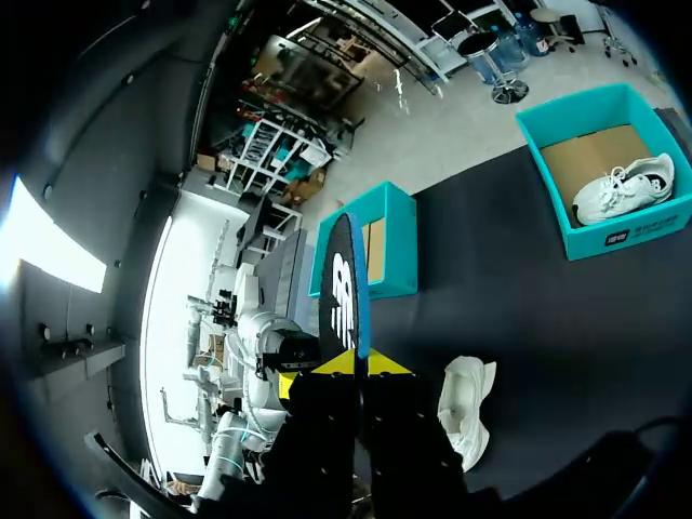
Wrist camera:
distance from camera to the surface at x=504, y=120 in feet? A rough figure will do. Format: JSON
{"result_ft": 4}
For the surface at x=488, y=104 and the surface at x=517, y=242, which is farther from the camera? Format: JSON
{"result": "surface at x=488, y=104"}
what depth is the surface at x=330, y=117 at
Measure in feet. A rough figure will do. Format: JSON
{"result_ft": 10}
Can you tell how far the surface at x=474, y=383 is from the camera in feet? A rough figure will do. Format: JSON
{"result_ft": 1}
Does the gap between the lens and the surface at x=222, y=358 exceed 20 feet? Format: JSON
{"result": false}
